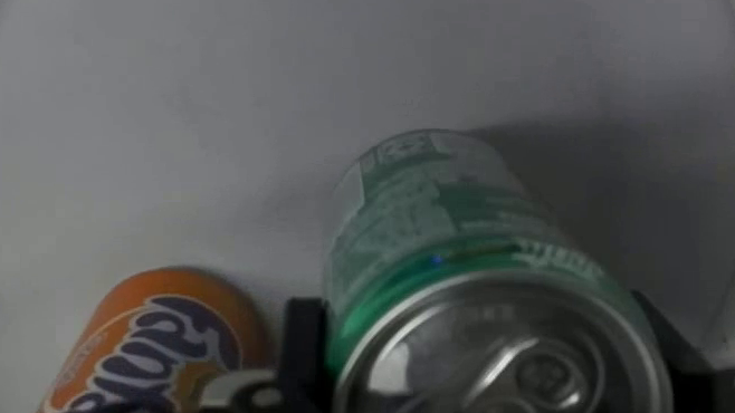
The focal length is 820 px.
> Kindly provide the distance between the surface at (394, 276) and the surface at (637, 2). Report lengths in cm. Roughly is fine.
14 cm.
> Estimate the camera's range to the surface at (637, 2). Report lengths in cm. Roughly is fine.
24 cm.
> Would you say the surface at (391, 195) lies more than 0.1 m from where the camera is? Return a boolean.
True
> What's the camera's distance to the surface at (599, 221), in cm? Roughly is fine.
26 cm.
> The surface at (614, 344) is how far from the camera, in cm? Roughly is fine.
13 cm.
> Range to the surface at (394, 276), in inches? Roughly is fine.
5 in.
